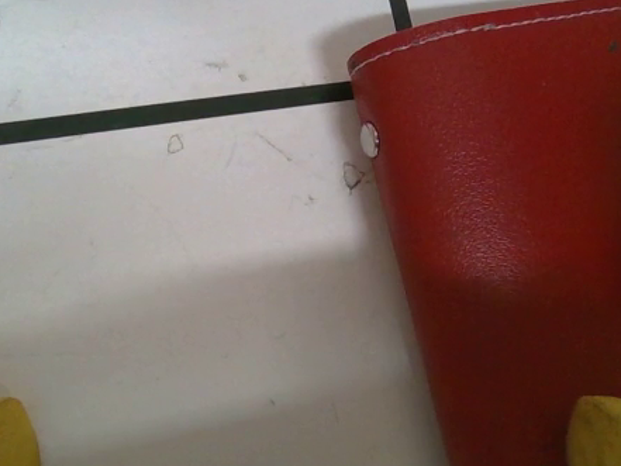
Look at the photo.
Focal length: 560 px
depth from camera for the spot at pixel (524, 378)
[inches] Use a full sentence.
Measured from the camera, the spot at pixel (524, 378) is 3.8 in away.
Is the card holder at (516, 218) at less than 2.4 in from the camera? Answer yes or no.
No.
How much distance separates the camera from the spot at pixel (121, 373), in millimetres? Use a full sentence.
In camera coordinates, the spot at pixel (121, 373) has a depth of 97 mm.
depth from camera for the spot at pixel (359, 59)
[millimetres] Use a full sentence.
In camera coordinates, the spot at pixel (359, 59) has a depth of 104 mm.
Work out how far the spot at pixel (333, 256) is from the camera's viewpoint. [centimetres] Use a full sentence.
The z-distance from the camera to the spot at pixel (333, 256) is 10.9 cm.
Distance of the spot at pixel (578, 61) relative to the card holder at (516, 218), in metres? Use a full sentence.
A string stretched from the card holder at (516, 218) to the spot at pixel (578, 61) would measure 0.034 m.
